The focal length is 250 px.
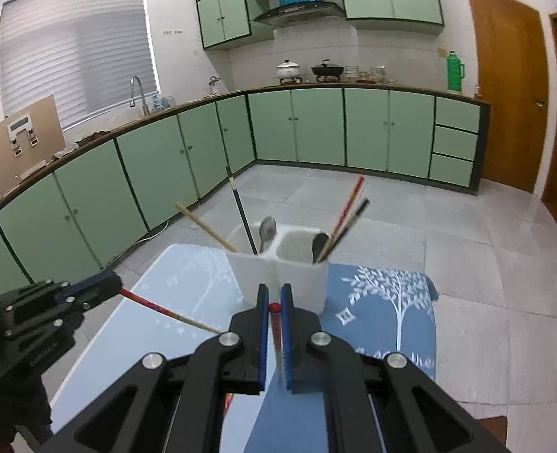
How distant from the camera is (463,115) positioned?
1.265m

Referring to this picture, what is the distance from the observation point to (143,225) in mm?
1460

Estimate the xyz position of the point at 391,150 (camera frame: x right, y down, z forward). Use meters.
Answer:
(0.902, -0.612, 1.745)

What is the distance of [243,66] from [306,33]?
34.16 inches

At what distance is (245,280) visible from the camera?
1.194 ft

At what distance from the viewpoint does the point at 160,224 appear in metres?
1.644

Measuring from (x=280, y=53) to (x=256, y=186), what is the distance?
1.546 metres

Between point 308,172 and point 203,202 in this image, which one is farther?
point 308,172

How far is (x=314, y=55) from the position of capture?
2010 mm

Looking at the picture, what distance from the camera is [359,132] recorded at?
180.1 cm

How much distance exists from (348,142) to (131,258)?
6.087 ft

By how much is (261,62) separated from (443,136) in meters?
2.031

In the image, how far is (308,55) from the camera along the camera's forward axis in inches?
80.28

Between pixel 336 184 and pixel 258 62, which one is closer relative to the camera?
pixel 336 184

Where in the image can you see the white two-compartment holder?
(281,282)

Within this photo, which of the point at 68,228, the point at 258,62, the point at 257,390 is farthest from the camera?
the point at 258,62

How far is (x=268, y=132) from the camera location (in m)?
2.213

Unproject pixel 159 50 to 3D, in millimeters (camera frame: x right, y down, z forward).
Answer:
(-1091, -1642, 1639)
